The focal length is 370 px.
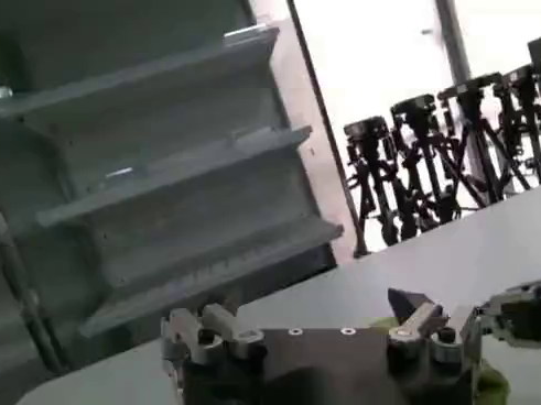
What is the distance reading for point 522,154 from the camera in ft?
5.050

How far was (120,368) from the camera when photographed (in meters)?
0.611

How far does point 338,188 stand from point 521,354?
131.4cm

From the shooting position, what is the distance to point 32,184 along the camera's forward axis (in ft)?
3.991

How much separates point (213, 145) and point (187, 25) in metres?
0.505

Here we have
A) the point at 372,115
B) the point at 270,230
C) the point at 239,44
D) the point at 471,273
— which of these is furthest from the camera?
the point at 372,115

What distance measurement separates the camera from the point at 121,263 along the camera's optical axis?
1.488 meters

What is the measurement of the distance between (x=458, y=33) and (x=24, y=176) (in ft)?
6.865

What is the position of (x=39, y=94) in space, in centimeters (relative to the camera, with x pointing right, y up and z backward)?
(-68.2, 32.0, -111.5)

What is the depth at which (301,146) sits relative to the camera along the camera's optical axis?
158.8 centimetres

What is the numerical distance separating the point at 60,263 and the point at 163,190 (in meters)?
0.453

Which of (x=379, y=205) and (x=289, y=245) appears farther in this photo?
(x=379, y=205)

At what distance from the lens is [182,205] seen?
1514 millimetres

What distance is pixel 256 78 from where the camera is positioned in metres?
1.570

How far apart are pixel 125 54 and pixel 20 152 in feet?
1.863

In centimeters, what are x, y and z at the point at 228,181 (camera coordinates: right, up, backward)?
(-17.3, 8.9, -154.0)

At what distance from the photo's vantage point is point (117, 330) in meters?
1.433

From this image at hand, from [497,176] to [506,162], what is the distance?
0.247 ft

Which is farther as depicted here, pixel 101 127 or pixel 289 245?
pixel 101 127

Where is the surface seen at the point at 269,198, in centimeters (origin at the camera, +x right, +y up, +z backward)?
(-0.2, 1.6, -157.3)

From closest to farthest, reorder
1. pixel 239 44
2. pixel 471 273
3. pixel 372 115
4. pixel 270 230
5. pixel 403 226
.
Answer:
pixel 471 273
pixel 239 44
pixel 403 226
pixel 270 230
pixel 372 115

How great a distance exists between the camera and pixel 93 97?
116.2cm
